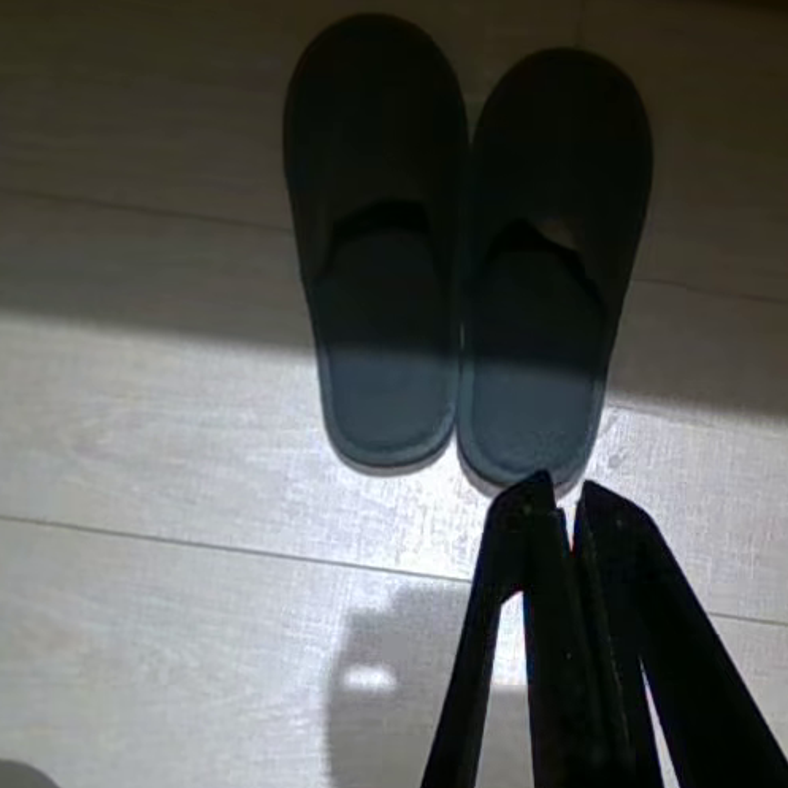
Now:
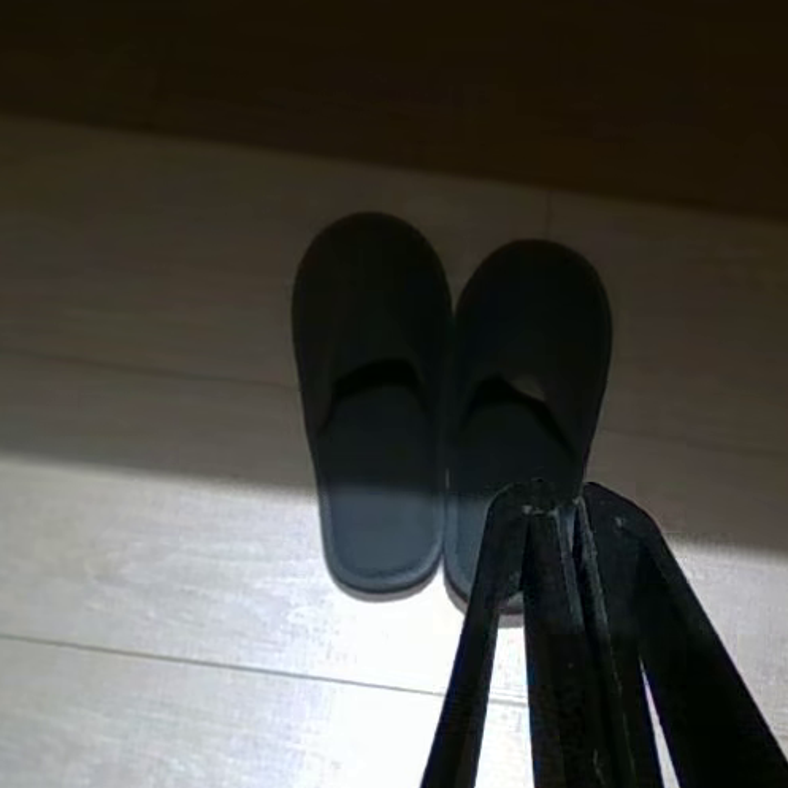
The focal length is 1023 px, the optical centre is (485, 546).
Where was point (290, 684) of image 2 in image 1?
[289, 567]
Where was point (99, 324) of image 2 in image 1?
[59, 150]
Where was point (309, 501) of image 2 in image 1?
[307, 363]
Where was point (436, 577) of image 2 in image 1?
[449, 450]
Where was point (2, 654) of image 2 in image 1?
out of view
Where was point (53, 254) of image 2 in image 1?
[1, 63]
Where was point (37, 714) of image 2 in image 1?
[17, 598]
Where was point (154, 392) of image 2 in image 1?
[127, 233]
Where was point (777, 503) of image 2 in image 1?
out of view
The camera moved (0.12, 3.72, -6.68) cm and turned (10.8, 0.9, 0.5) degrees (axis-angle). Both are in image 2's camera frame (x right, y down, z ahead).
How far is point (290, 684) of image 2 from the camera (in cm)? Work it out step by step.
Match in image 1: (289, 567)
Lens distortion: small
Corrected for the turn = (289, 567) rotated by (-10.8, -0.9, -0.5) degrees = (269, 765)
Parallax in y = 765 - 684 = 81 px
Pixels from centre = 765 - 546 = 219 px
Depth = (focal length · move down - pixels from centre · move ahead) / parallax = (1023 · 3.72 - 219 · (-6.68)) / 81 = (3805.56 - (-1462.92)) / 81 = 5268.48 / 81 = 65.0 cm
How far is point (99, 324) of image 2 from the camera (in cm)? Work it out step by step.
Match in image 1: (59, 150)
Lens distortion: small
Corrected for the turn = (59, 150) rotated by (-10.8, -0.9, -0.5) degrees = (60, 361)
Parallax in x = 60 - 99 = -39 px
Pixels from centre = 60 - 485 = -425 px
Depth = (focal length · move right - pixels from centre · move ahead) / parallax = (1023 · 0.12 - (-425) · (-6.68)) / (-39) = (122.76 - 2839) / (-39) = -2716.24 / (-39) = 69.6 cm
